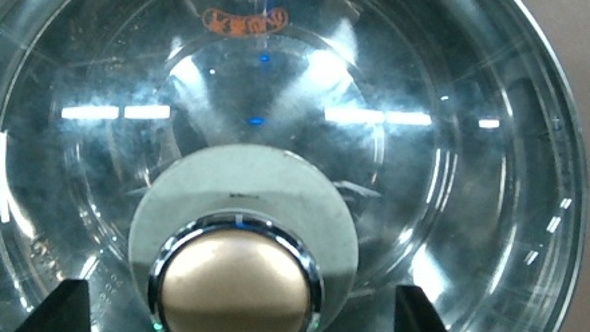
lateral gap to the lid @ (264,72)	Right by 0.6 cm.
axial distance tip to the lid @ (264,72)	4.9 cm.
